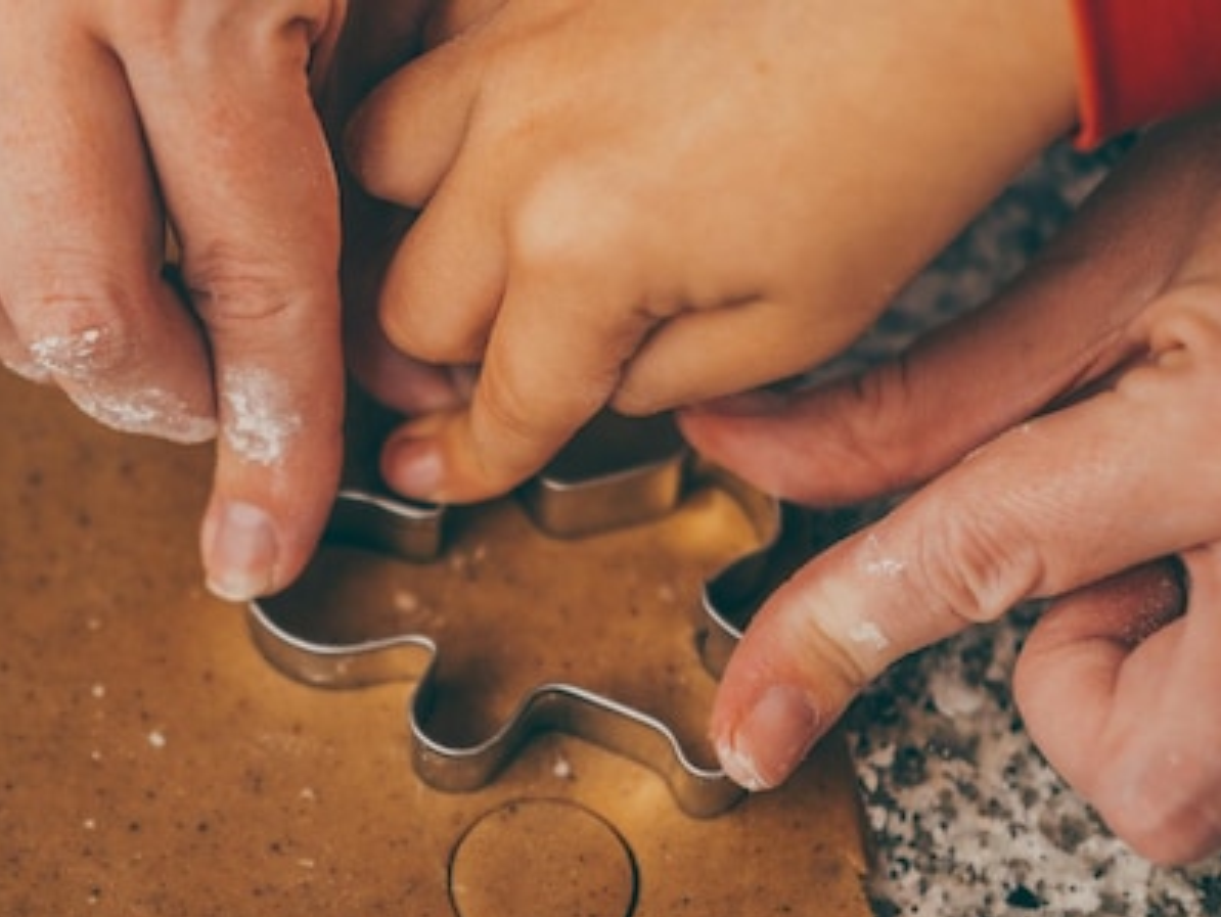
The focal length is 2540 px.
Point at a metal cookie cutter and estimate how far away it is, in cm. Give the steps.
Pixel: (562, 510)
Edges: (280, 670), (796, 541)
Span in pixels = sqrt((796 - 280)**2 + (670 - 541)**2) = 532 px
Actual span ~ 7.2 cm
Depth = focal length * actual span / span in pixels = 2540 * 7.2 / 532 = 34.4 cm
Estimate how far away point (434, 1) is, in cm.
32.5
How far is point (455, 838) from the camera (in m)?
0.328
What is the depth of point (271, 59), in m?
0.294
